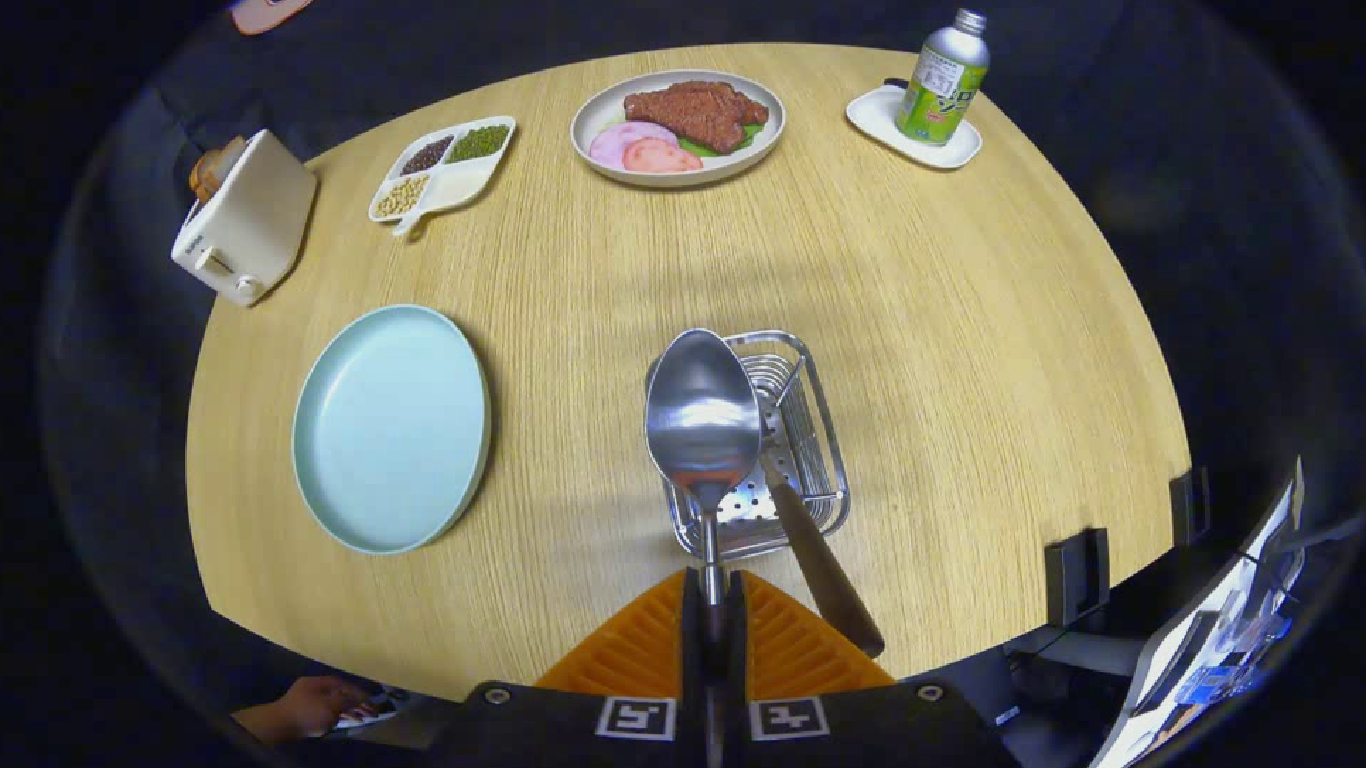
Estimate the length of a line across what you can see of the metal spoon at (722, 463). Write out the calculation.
True size: about 3.1 cm
Opposite edges: (665, 475), (757, 457)
Apparent size = sqrt((757 - 665)^2 + (475 - 457)^2) = 94 px
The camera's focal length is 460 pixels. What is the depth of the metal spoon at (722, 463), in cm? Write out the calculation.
Distance from the camera = focal length * true size / apparent size = 460 * 3.1 / 94 = 15.2 cm
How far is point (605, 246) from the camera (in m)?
0.348
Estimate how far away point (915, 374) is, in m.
0.302
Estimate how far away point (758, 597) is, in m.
0.120
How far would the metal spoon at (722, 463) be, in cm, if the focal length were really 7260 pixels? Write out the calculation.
Distance from the camera = focal length * true size / apparent size = 7260 * 3.1 / 94 = 239.4 cm
